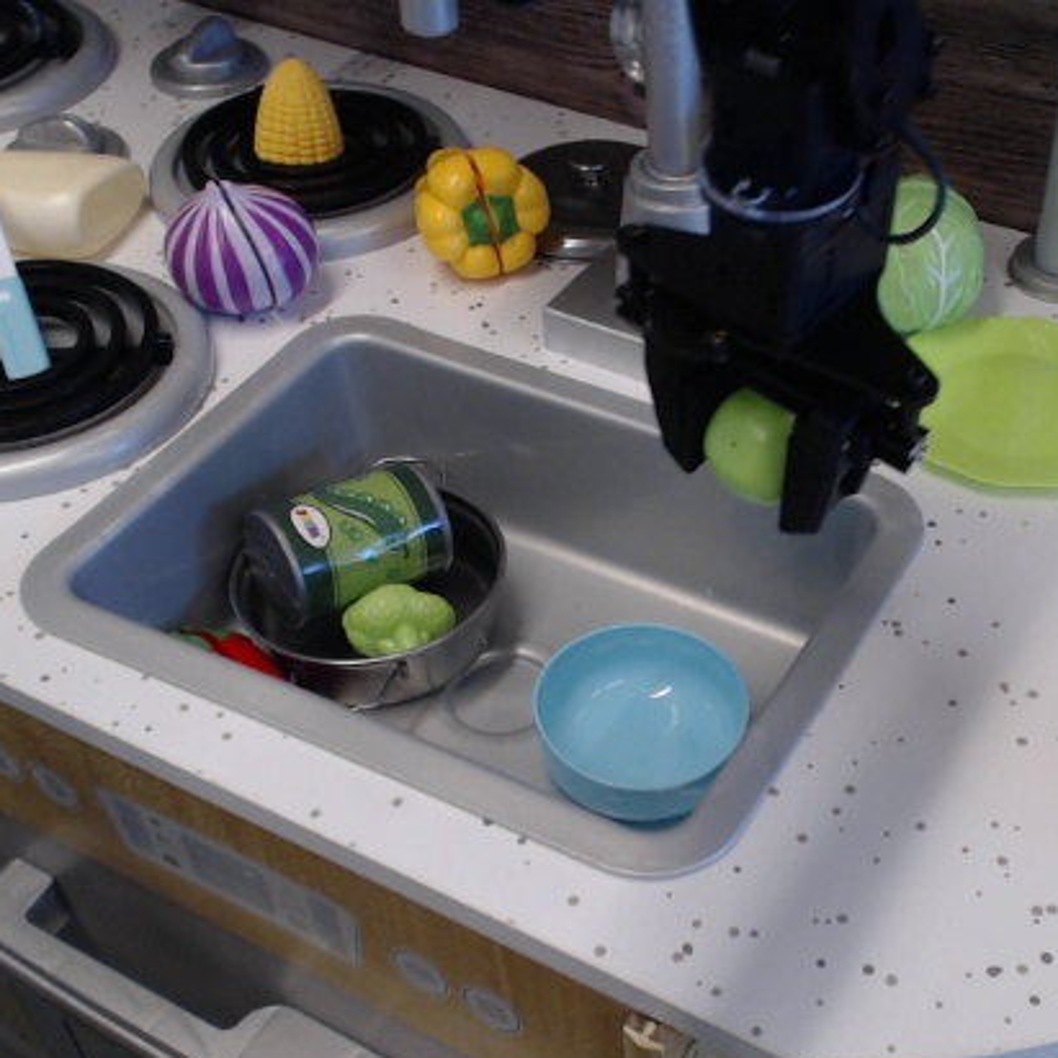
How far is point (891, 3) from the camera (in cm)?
33.6
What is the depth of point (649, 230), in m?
0.431
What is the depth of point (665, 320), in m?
0.430
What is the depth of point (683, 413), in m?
0.448
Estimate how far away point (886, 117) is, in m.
0.363
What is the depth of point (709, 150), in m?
0.379
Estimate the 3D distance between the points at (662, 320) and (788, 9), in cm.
9.8
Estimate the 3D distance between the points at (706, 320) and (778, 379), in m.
0.029
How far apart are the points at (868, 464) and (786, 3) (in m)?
0.132
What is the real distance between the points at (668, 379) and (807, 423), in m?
0.049
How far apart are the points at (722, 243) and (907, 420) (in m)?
0.065
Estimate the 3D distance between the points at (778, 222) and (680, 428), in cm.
9.6
